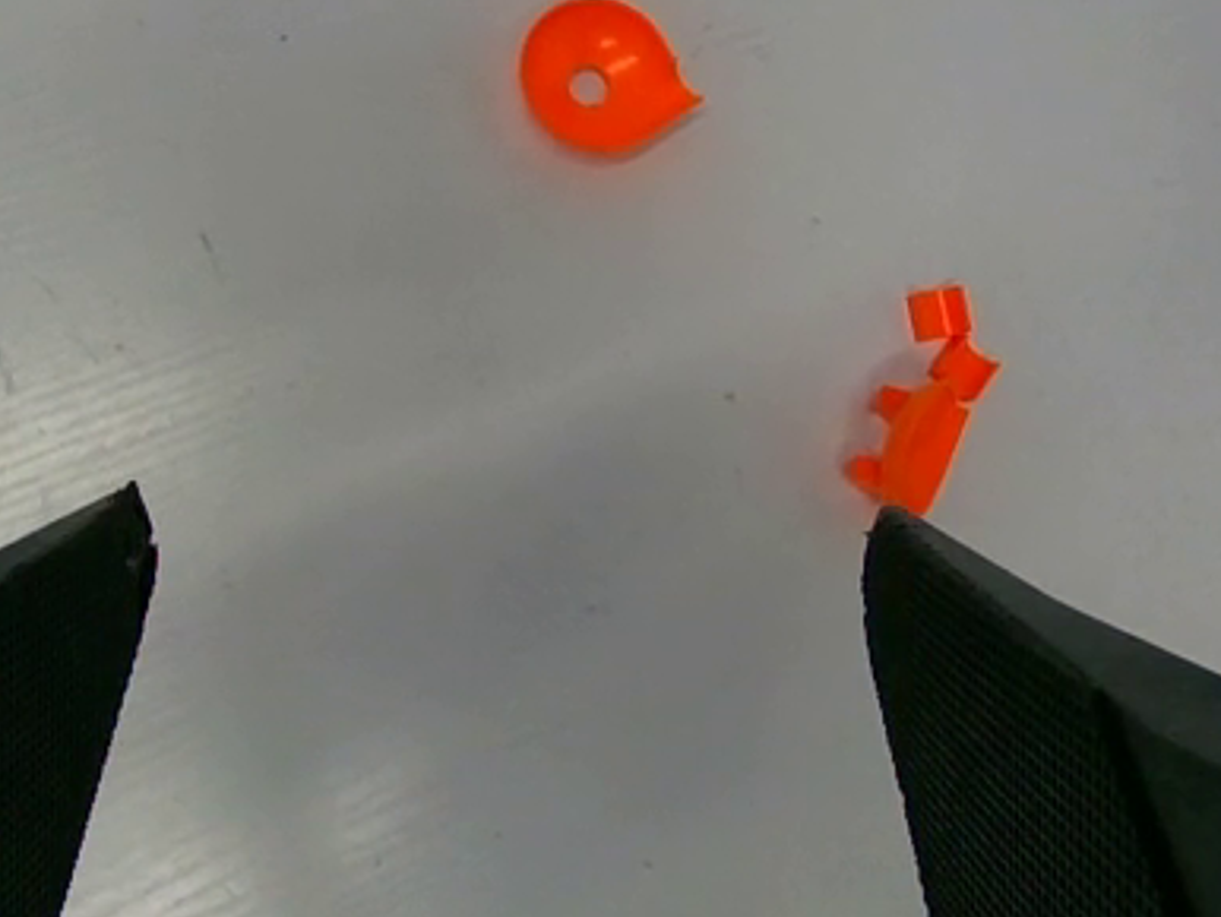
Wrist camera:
From where this photo was taken, how far away is the small orange lego located at (599, 74)? In centimeters, please. A rough figure will do. Write numbers in words.
Answer:
Thirty-seven centimetres
Does the small orange lego located at (599, 74) fit in 2 centimetres of space side to side?
Answer:
No
